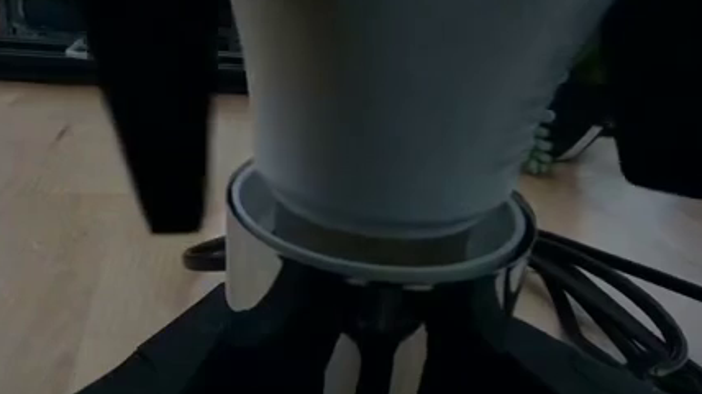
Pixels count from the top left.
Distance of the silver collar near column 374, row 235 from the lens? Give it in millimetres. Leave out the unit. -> 72
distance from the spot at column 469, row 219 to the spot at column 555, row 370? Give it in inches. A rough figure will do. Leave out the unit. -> 1
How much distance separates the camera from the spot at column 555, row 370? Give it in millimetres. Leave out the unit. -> 71
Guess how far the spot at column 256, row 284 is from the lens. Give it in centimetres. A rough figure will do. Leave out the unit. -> 8
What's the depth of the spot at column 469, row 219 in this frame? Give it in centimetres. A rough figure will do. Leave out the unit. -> 8
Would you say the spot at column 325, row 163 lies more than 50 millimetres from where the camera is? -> yes
